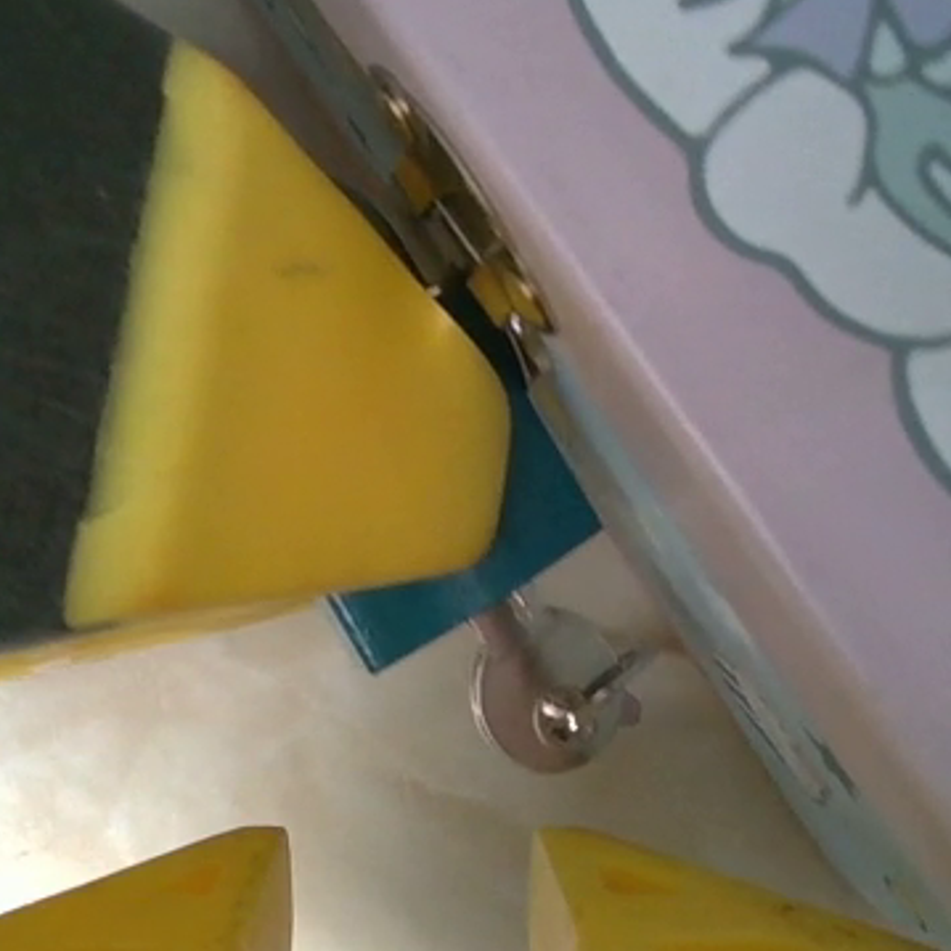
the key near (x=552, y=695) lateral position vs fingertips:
Right 1.8 centimeters
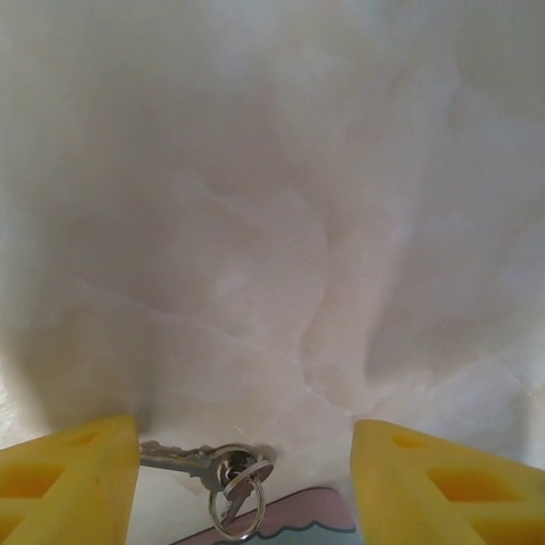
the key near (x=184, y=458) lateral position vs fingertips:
Left 1.5 centimeters
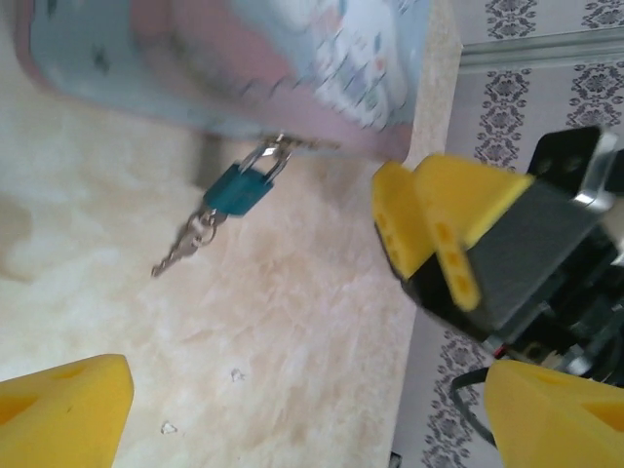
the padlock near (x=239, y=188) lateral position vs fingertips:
Left 3.1 centimeters
